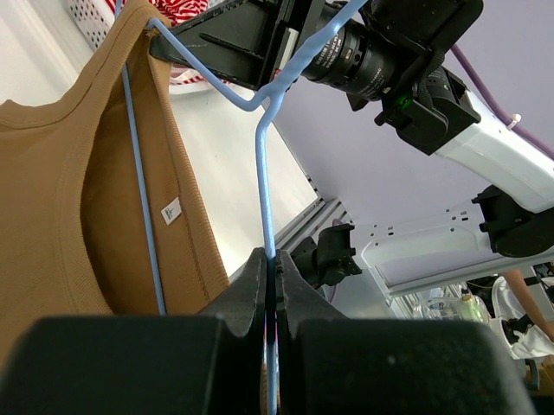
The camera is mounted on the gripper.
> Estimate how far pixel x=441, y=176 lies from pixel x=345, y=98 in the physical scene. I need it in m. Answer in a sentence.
The distance of pixel x=345, y=98 from pixel x=441, y=176 is about 0.287 m.
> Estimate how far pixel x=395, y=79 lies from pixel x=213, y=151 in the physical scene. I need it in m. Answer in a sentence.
The distance of pixel x=213, y=151 from pixel x=395, y=79 is about 0.400 m.
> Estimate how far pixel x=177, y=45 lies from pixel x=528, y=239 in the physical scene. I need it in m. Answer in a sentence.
The distance of pixel x=528, y=239 from pixel x=177, y=45 is about 0.468 m.
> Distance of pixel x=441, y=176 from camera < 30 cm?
no
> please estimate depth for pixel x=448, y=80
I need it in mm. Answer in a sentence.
Pixel x=448, y=80 is at a depth of 326 mm.
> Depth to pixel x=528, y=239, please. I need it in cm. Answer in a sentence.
The estimated depth of pixel x=528, y=239 from the camera is 43.3 cm.
